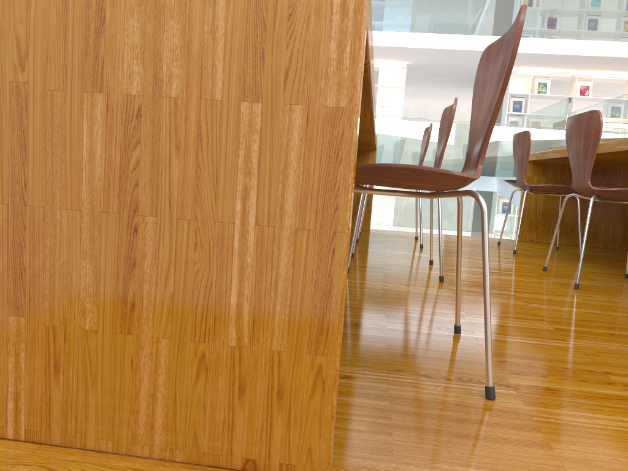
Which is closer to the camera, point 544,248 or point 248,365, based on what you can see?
point 248,365

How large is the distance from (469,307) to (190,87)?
1269mm

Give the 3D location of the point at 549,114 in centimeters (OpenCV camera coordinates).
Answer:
(253, -129, 584)

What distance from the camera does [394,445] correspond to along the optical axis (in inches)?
30.6

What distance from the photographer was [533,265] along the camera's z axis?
268cm

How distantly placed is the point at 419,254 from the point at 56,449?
7.34ft

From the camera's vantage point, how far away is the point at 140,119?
0.65 meters

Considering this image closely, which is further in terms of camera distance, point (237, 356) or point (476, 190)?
point (476, 190)

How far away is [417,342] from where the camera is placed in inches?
50.2

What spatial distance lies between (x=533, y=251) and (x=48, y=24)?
311 cm

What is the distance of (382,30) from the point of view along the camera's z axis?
8323mm

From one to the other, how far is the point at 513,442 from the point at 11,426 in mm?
702

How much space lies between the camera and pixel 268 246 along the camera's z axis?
65 cm

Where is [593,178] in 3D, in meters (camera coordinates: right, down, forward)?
(1.91, -0.39, 3.70)

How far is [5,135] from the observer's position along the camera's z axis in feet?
2.20

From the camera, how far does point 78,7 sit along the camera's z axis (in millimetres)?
642

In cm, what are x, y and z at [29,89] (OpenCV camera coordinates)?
(-35, -18, 66)

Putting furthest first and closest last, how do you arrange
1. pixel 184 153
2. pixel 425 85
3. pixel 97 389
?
pixel 425 85, pixel 97 389, pixel 184 153

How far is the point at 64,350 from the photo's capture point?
69 centimetres

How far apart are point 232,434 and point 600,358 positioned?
3.14 feet

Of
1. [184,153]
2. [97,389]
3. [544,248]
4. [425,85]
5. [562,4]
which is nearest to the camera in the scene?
[184,153]

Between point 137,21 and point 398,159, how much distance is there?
10.8 feet

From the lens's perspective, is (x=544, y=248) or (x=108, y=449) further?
(x=544, y=248)
